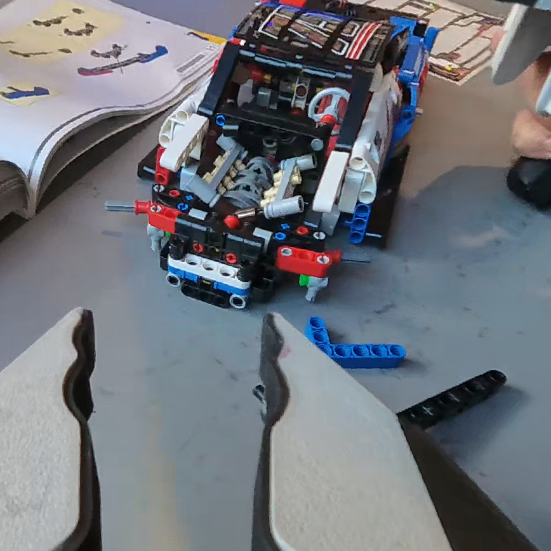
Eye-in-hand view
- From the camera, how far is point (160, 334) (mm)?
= 222
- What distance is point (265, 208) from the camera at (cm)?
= 24.2
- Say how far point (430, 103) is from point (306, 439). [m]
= 0.384
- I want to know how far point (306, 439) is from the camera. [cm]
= 8.8
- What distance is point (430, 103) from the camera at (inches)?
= 16.9
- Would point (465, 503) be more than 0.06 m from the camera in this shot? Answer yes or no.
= yes
